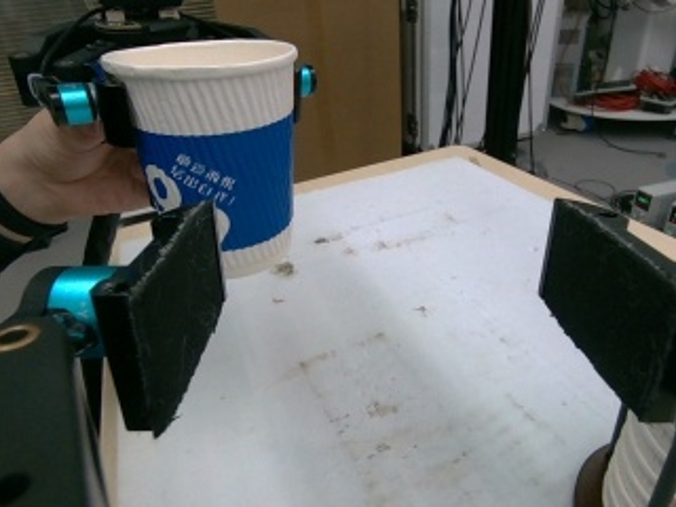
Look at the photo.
what depth is the held cup @ (218, 138) at
No need to be exact.
Depth: 17 centimeters.
Depth estimate for the spot at (254, 429), please. No need to be exact.
32 centimeters, roughly.
The spot at (601, 28) is further than the spot at (125, 163) by how much? No need to be exact.
By about 260 centimeters.
Depth-wise, which is further back, the spot at (558, 271) or the spot at (427, 453)?
The spot at (427, 453), I'd say.
Please report the distance between the lens and the spot at (455, 148). No need to be exact.
Estimated at 77 centimeters.
